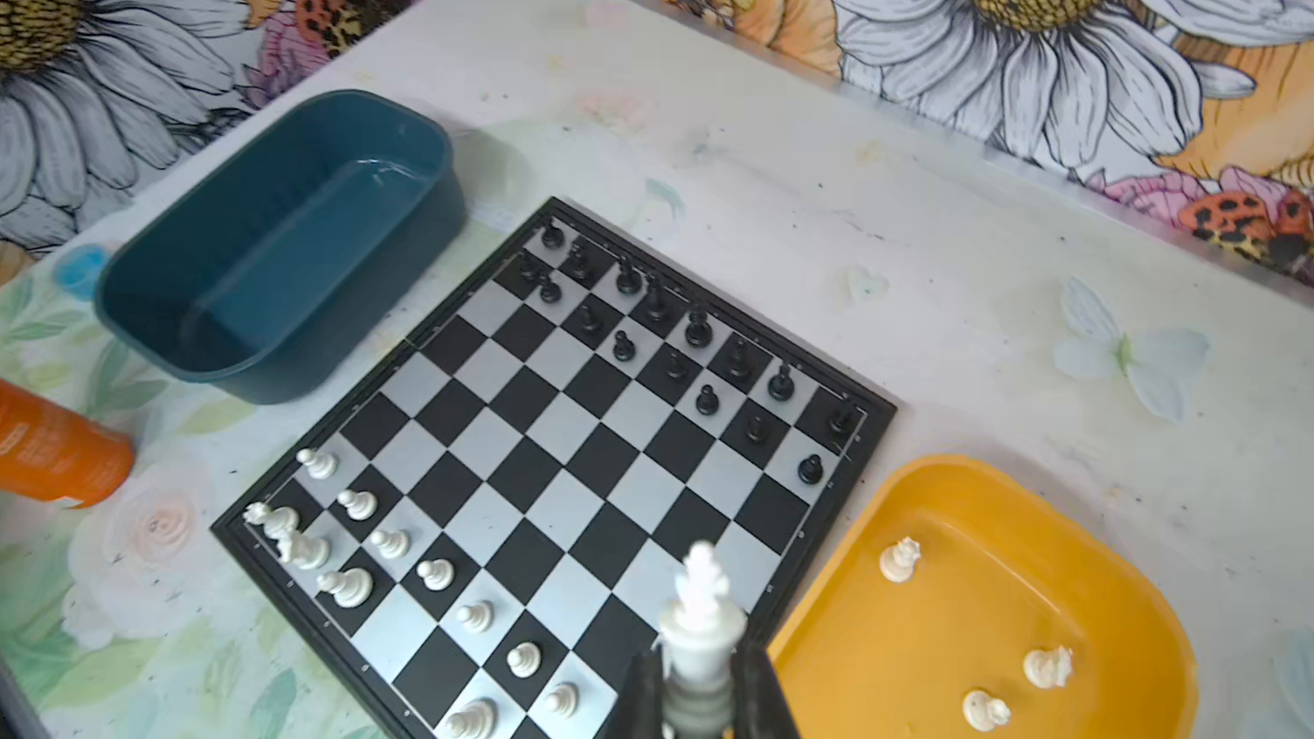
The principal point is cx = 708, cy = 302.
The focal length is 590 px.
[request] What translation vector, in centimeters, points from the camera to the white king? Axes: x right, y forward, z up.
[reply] (0.0, 8.4, -3.6)
